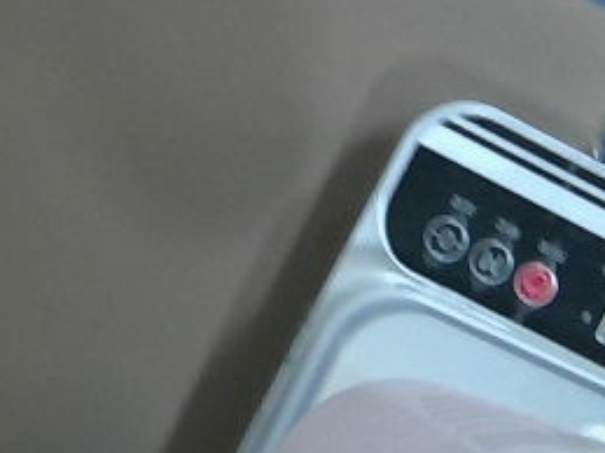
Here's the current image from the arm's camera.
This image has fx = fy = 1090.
Let me know the depth of the point at <323, 377>. Use cm. A rough figure will do.
30 cm

The point at <195, 3> is how far from the camera, in cm? A rough figure will do.
31 cm

At what distance from the camera does the point at <64, 17> appear, in cm? A rough figure will do.
30 cm

In this photo, does the point at <545, 5> lie less than 40 cm from the point the shot was taken from?
yep

Work out how far the point at <405, 220> is from the camera's viewpoint. Use cm. A rough figure will do.
31 cm

Report the point-to-point distance between the point at <64, 17> and the point at <405, 220>. Use cm. A rough figure will do.
11 cm

For the log: distance between the point at <206, 239> and the point at <323, 377>, in cm? A rough figure will do.
5 cm

